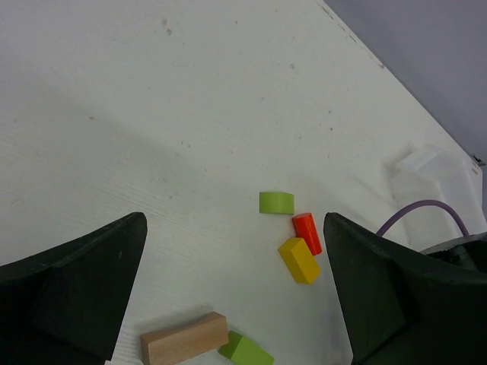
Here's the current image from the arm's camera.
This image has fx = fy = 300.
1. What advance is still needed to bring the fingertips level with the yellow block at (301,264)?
80 millimetres
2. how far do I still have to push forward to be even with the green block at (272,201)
138 millimetres
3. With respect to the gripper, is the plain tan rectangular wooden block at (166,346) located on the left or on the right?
left
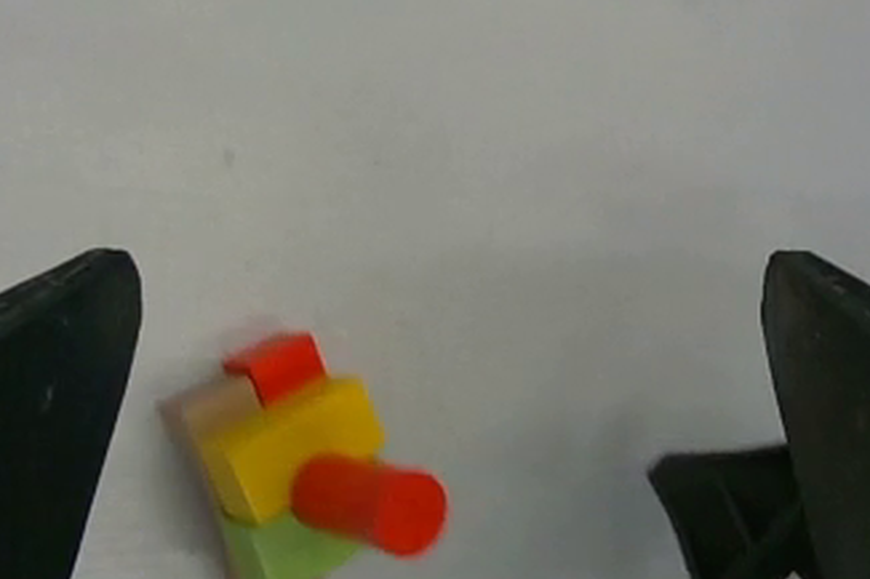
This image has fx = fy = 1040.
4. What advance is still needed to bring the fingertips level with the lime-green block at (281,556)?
40 millimetres
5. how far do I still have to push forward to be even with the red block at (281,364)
100 millimetres
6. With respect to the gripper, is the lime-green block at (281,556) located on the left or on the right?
left
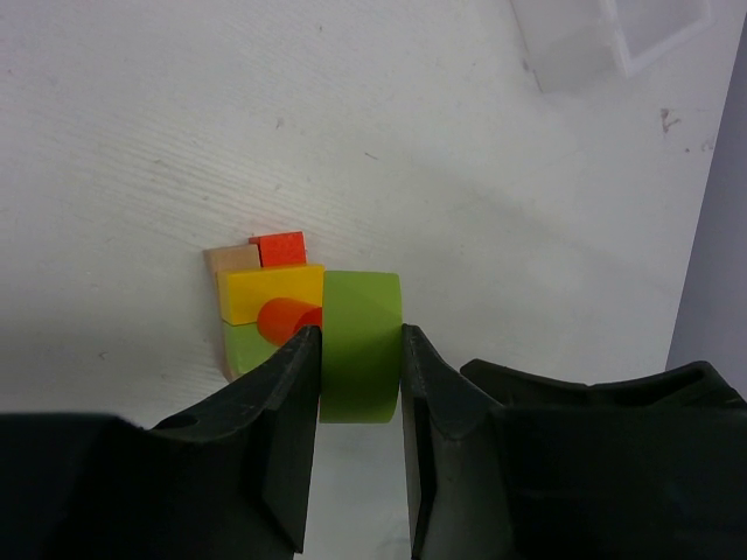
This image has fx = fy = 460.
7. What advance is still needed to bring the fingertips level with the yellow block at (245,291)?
63 millimetres
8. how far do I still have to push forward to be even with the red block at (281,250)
100 millimetres
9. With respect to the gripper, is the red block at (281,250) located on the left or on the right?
left
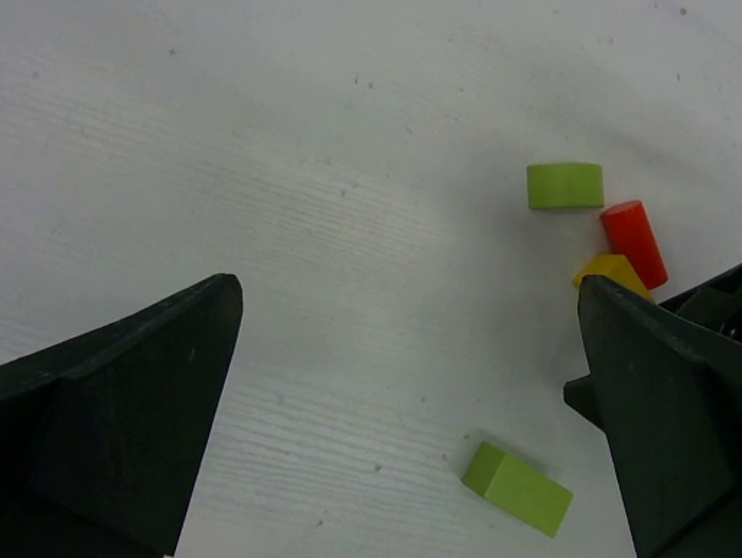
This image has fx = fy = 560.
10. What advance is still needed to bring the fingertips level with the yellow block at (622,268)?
111 millimetres
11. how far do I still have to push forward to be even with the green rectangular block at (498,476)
11 millimetres
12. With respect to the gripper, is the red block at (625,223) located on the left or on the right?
right
